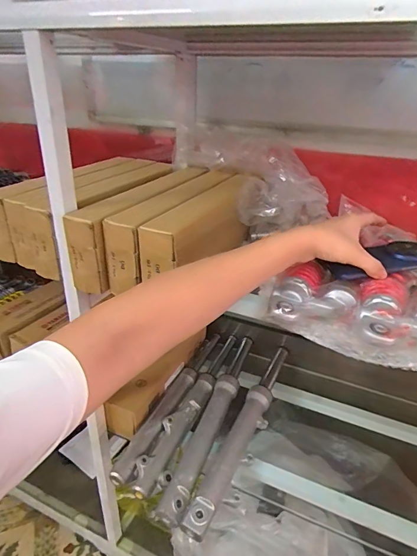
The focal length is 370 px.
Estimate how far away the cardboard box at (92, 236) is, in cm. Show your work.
Opposite edges: (188, 168), (84, 293)
Real span ≈ 29.2 cm
Span in the image = sqrt((188 - 84)^2 + (293 - 168)^2) = 163 px
Depth = focal length * real span / span in the image = 370 * 29.2 / 163 = 66.3 cm
